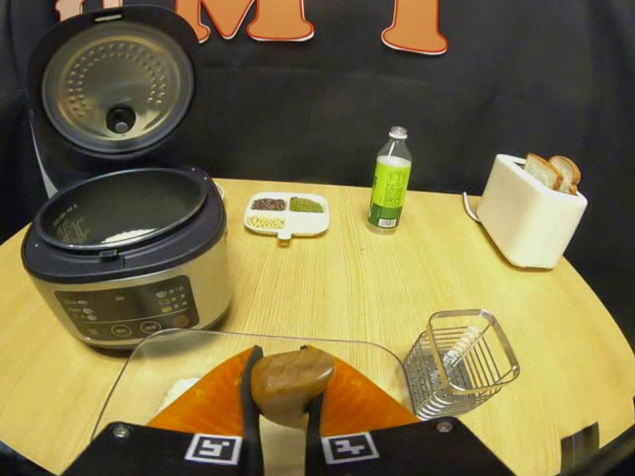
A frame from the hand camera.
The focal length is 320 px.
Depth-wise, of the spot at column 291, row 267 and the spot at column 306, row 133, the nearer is the spot at column 291, row 267.
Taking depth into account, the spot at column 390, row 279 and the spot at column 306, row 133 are 0.462 m apart.
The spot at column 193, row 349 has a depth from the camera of 0.287 m.
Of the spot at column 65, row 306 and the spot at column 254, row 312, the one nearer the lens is the spot at column 65, row 306.
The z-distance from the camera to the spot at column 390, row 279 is 0.453 m.
